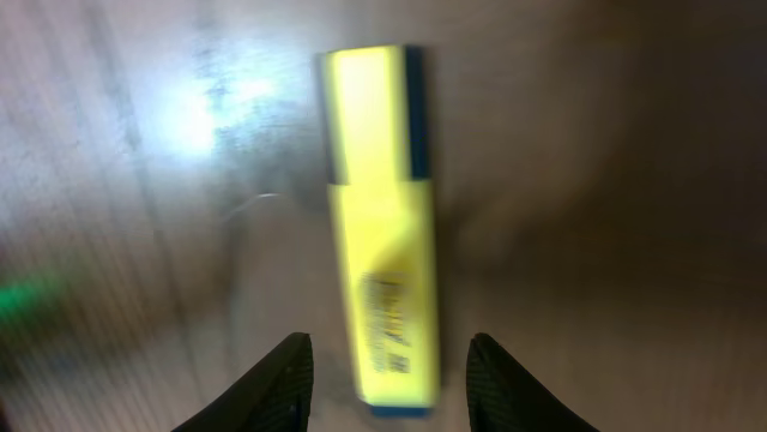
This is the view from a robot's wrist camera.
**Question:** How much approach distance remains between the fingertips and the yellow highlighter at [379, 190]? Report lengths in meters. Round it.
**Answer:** 0.02

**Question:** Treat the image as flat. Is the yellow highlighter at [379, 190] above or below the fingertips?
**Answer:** above

